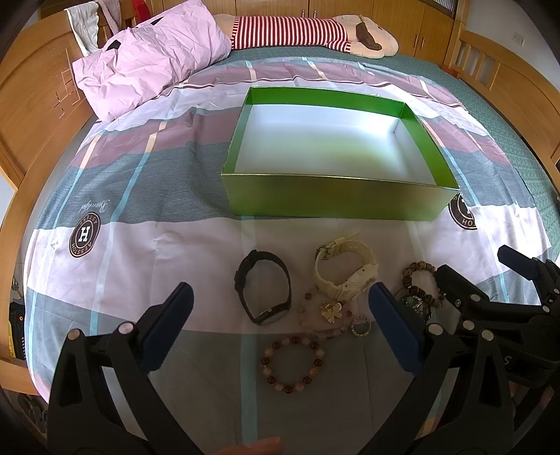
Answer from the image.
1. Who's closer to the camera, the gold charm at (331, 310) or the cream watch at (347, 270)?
gold charm
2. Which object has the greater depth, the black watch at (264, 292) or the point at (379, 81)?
point at (379, 81)
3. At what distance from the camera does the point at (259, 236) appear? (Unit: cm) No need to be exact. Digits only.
24
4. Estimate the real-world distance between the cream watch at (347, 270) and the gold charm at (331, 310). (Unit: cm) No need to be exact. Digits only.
5
